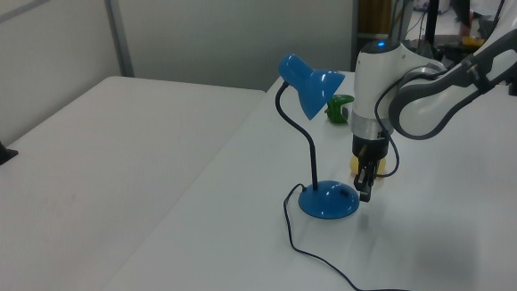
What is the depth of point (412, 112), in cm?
91.7
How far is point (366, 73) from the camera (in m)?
0.99
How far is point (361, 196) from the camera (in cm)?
119.7
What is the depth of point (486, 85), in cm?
88.1
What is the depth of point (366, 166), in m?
1.11
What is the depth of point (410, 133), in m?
0.94
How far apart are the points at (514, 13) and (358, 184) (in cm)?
42.3
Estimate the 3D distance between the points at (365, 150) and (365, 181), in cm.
6.6
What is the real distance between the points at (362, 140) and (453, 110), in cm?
21.9
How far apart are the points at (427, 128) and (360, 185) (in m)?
0.23
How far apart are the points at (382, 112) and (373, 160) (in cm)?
11.2
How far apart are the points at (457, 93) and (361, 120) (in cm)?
20.8
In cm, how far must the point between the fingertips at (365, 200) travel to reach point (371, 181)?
6.9
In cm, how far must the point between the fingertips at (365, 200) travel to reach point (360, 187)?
8.5
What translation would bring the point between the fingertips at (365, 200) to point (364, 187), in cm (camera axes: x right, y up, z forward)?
-1.5, 2.4, -8.7
